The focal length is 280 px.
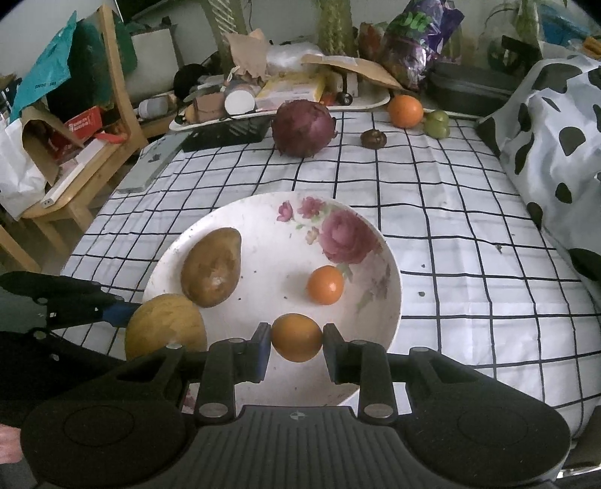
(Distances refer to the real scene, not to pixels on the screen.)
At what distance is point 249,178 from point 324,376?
10.04 inches

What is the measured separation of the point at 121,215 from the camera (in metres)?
0.353

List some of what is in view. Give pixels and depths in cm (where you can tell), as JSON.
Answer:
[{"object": "red cabbage", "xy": [303, 129], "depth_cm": 29.9}, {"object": "small orange fruit", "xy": [326, 285], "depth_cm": 19.8}, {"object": "yellow-green round fruit", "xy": [165, 327], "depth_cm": 14.7}, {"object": "wooden chair", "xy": [114, 159], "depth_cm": 70.1}, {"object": "cluttered tray", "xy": [282, 102]}, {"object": "brown pear-shaped fruit", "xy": [212, 267], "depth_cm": 20.4}]

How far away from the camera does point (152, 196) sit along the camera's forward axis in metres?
0.362

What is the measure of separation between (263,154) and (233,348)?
328mm

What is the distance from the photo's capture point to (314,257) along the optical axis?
24.0 centimetres

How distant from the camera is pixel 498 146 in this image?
28.9 cm

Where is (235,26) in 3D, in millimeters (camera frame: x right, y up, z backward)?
(-132, 510, -441)

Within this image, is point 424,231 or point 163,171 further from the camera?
point 163,171

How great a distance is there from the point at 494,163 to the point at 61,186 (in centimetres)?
92.3

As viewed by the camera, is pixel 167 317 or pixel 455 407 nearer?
pixel 455 407

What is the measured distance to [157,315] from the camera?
150 mm

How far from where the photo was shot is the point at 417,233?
0.791ft

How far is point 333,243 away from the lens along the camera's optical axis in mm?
239

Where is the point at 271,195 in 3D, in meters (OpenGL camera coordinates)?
(-0.023, 0.062, -0.258)

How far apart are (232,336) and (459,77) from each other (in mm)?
456

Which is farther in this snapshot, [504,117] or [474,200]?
[504,117]

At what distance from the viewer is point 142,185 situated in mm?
378
